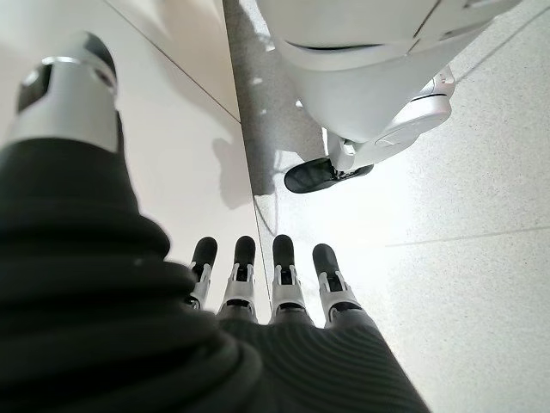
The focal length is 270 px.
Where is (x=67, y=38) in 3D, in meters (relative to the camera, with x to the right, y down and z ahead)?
(-0.112, -0.091, 0.166)

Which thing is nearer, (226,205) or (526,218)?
(226,205)

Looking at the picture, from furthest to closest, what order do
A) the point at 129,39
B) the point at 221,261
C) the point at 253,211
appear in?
1. the point at 253,211
2. the point at 221,261
3. the point at 129,39

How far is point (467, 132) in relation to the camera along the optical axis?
21.46 inches

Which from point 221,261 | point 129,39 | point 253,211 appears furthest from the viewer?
point 253,211

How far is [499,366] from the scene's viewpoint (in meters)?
0.525

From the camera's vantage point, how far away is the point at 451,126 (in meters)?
0.549

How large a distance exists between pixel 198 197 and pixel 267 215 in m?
0.318

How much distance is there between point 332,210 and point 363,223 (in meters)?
0.069

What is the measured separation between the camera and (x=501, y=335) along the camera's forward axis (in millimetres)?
527

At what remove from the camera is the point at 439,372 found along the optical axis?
21.32 inches

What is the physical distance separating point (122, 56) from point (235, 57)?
0.455m

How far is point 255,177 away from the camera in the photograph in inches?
23.82

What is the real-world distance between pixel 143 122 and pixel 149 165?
1.42 inches

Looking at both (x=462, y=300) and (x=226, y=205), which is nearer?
(x=226, y=205)

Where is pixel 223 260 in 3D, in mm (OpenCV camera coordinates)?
(-41, 86, 336)

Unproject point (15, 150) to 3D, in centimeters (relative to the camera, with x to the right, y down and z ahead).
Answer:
(-5.1, -0.9, 5.9)

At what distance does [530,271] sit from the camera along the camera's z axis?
524 mm

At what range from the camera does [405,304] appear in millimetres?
556

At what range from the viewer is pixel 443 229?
548 millimetres

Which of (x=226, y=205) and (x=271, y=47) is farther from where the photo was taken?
(x=271, y=47)

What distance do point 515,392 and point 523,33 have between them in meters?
0.686

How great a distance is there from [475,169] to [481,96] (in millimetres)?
143
